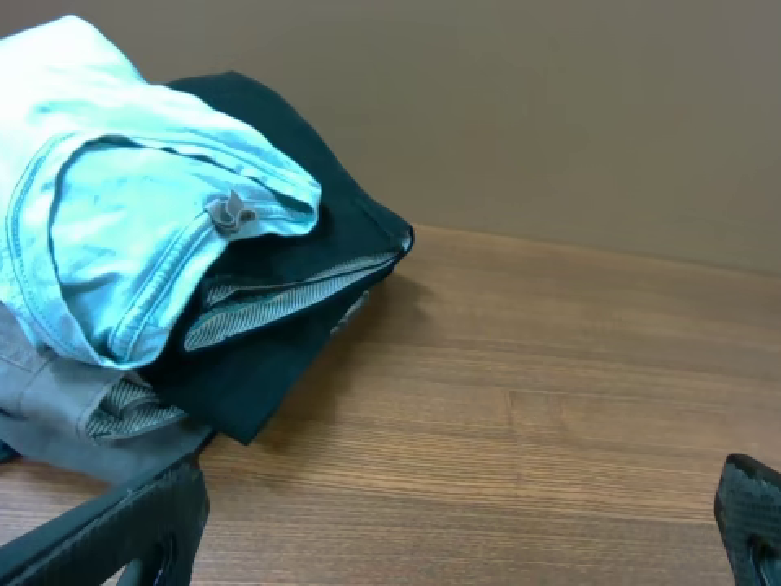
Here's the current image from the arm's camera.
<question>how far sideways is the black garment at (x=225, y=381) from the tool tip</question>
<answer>12.3 centimeters to the left or so.</answer>
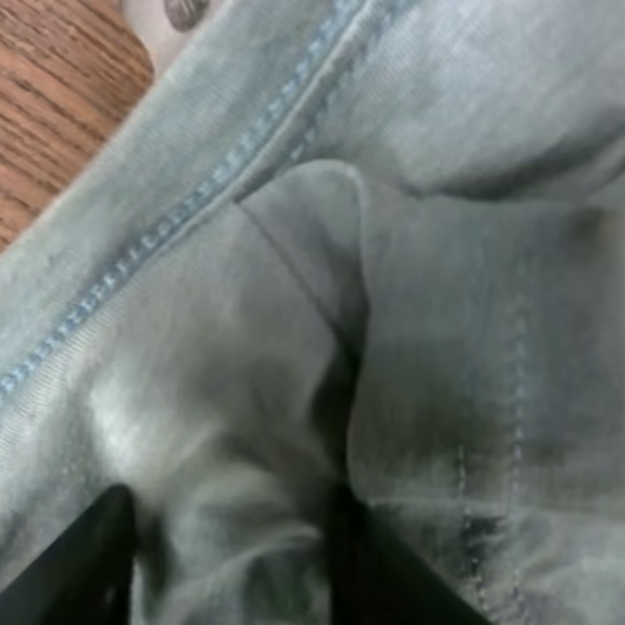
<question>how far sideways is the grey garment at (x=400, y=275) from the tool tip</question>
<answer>2.3 centimeters to the right or so.</answer>
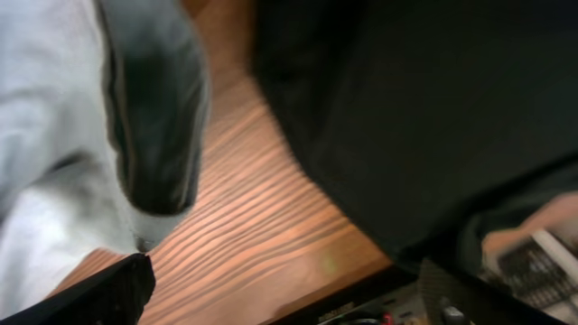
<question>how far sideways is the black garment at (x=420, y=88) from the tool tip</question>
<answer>8.7 centimeters to the right or so.</answer>
